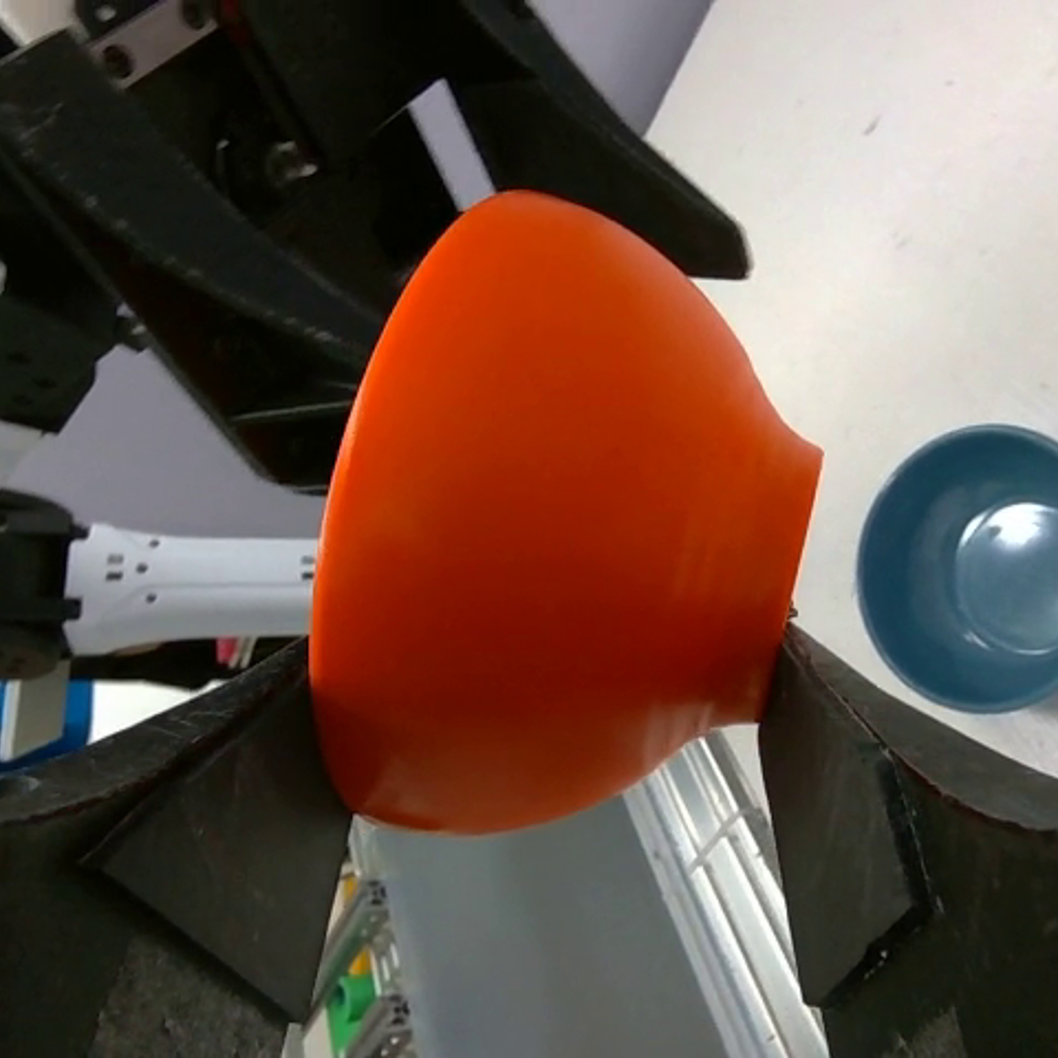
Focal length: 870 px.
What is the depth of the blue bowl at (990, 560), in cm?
35.2
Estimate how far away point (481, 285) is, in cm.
11.1
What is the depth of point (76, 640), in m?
0.470
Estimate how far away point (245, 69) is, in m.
0.184
